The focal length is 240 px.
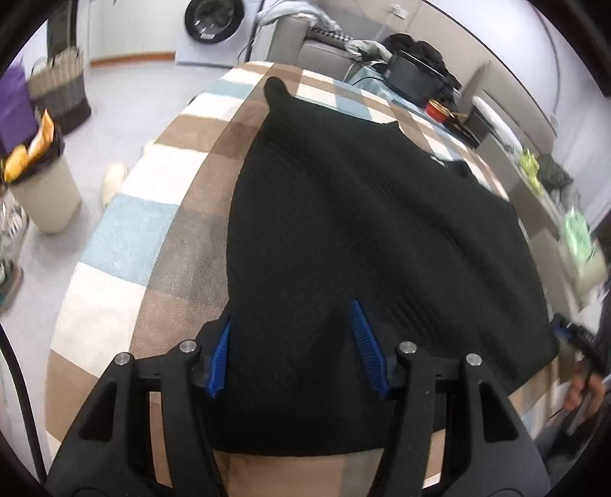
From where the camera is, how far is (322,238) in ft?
0.506

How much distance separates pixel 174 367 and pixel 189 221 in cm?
11.3

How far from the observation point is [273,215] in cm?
15.2

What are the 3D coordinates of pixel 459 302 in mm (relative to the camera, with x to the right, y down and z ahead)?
(135, 50, 160)

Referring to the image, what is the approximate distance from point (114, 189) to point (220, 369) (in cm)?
81.2

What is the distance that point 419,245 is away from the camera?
179 millimetres

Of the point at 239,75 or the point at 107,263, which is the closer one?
the point at 107,263

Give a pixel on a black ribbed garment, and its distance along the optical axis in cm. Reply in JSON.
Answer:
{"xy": [363, 229], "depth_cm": 16.2}

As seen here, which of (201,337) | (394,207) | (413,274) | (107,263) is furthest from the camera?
(394,207)

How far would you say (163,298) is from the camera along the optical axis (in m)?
0.121

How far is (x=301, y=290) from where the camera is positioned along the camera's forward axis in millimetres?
132

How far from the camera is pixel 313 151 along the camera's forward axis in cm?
18.6

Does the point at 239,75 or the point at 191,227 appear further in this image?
the point at 239,75

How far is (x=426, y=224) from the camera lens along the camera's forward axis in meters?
0.198

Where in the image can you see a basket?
(61, 91)

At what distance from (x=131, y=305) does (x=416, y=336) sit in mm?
182

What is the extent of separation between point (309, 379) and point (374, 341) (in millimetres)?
46

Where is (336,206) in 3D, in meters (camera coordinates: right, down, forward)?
(0.028, -0.026, 0.168)

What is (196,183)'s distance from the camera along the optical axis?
0.565 ft

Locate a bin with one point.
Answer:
(41, 190)
